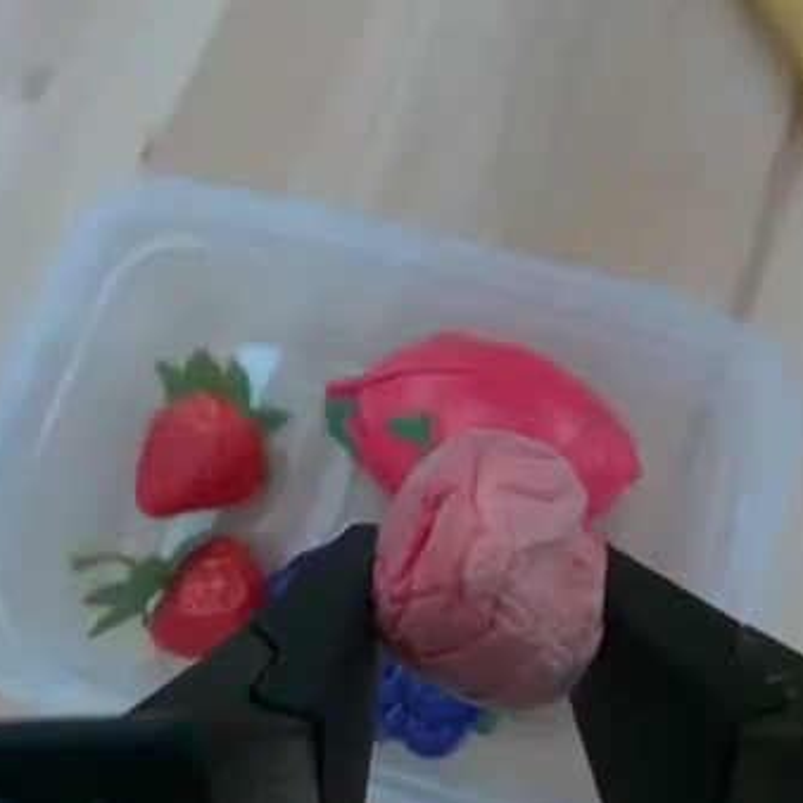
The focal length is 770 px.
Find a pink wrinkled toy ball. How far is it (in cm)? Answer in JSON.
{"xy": [490, 566], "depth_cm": 7.4}
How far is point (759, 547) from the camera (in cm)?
20.2
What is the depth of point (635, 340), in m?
0.22
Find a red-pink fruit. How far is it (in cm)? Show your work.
Position in the image: (497, 393)
Edges: (325, 402), (630, 438)
Apparent size = √((630 - 325)² + (438 - 402)²) = 307 px
Actual size ≈ 7.4 cm
Distance = focal length × actual size / apparent size = 770 × 7.4 / 307 = 18.6 cm
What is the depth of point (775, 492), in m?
0.20
